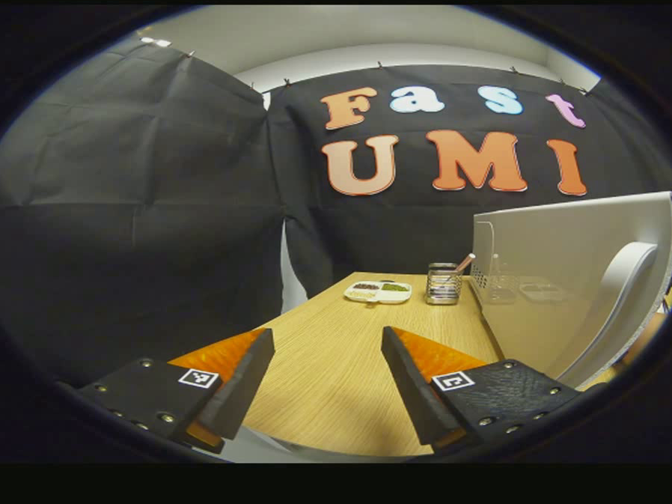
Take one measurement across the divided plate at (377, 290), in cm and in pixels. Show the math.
Physical size ≈ 17.4 cm
Opposite edges: (344, 291), (412, 293)
Size in the image = √((412 - 344)² + (293 - 291)²) = 68 px
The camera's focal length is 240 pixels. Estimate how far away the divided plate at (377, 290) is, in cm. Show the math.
Distance from the camera = focal length · physical size / size in the image = 240 · 17.4 / 68 = 61.4 cm
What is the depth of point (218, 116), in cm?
86.9
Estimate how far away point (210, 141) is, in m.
0.804
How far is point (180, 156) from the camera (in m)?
0.674
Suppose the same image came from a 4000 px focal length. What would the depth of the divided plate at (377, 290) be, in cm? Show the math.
Distance from the camera = focal length · physical size / size in the image = 4000 · 17.4 / 68 = 1023.5 cm
